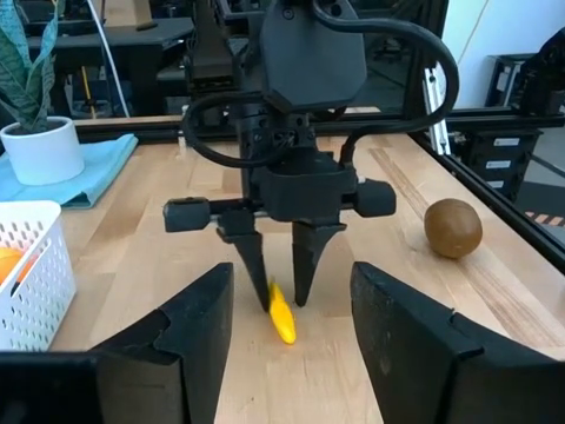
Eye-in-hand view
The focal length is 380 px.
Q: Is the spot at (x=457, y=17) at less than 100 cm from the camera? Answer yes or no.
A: No.
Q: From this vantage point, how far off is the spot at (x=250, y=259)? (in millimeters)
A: Approx. 302 mm.
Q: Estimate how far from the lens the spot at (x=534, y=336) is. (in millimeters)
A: Approx. 299 mm.
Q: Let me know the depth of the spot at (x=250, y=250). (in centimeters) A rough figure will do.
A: Approx. 30 cm.
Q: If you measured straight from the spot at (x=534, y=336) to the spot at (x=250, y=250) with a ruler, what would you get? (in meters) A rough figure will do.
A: Approx. 0.23 m.
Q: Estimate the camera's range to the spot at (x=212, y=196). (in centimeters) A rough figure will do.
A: Approx. 50 cm.
